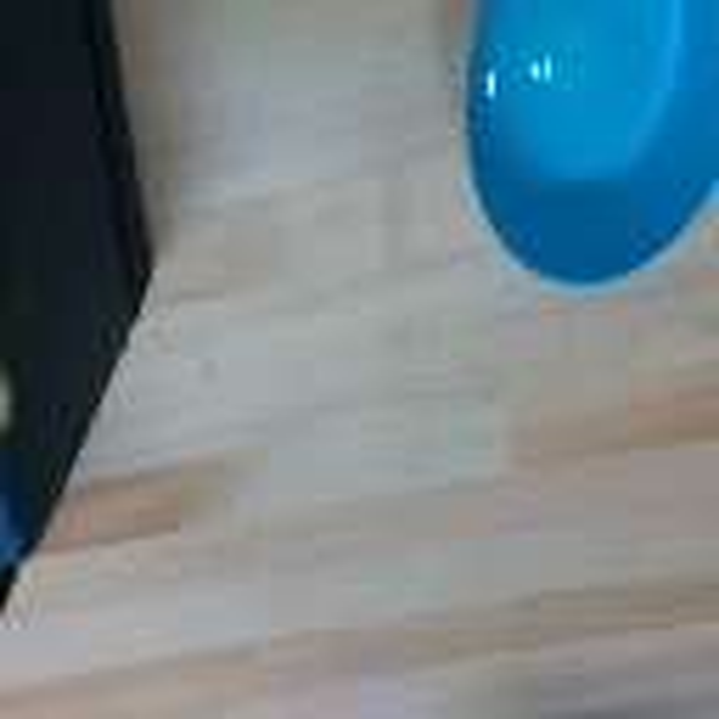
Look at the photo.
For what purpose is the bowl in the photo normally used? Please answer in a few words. Holding or serving food.
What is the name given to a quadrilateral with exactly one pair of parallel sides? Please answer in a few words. A trapezoid, also called a trapezium.
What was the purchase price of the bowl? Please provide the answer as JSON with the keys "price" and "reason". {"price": null, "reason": "The price cannot be determined from the photo."}
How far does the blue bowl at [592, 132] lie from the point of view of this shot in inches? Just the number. 12.1
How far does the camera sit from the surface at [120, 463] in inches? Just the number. 14.2
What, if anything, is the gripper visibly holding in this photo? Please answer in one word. Nothing
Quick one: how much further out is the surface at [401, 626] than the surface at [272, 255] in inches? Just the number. 3.1
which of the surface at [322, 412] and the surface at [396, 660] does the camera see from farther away surface at [396, 660]
